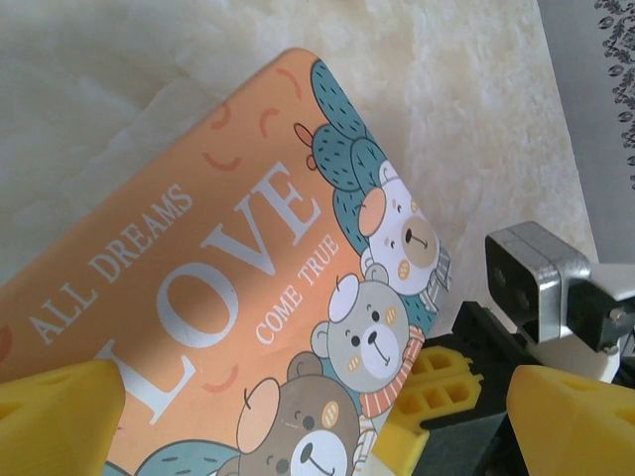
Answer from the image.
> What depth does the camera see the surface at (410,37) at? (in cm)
30.1 centimetres
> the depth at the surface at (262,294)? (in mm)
125 millimetres
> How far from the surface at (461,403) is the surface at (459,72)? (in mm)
287 millimetres
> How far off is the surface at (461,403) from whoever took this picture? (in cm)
17.1 centimetres
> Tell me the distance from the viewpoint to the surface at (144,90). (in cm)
17.7 centimetres
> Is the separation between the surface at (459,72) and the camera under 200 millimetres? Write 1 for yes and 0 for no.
0
